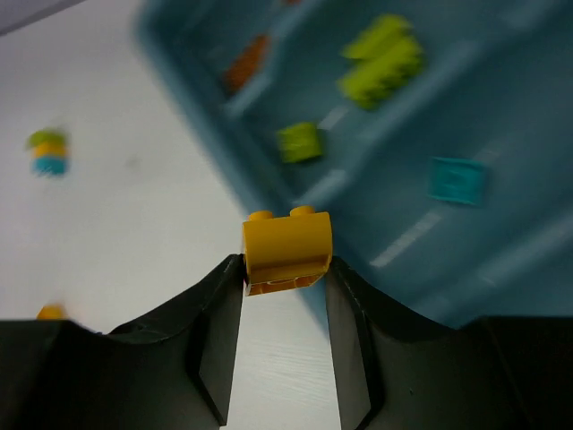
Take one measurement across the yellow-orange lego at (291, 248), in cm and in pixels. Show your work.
Real span ~ 3.0 cm
Opposite edges: (244, 254), (331, 244)
Apparent span = sqrt((331 - 244)**2 + (254 - 244)**2) = 88 px
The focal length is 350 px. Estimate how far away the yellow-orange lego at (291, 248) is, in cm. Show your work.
Distance from the camera = focal length * real span / apparent span = 350 * 3.0 / 88 = 11.9 cm
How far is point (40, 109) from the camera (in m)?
0.578
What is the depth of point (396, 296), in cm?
30.5
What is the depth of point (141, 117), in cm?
46.9
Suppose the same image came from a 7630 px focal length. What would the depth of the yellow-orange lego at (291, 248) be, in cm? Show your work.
Distance from the camera = focal length * real span / apparent span = 7630 * 3.0 / 88 = 260.1 cm
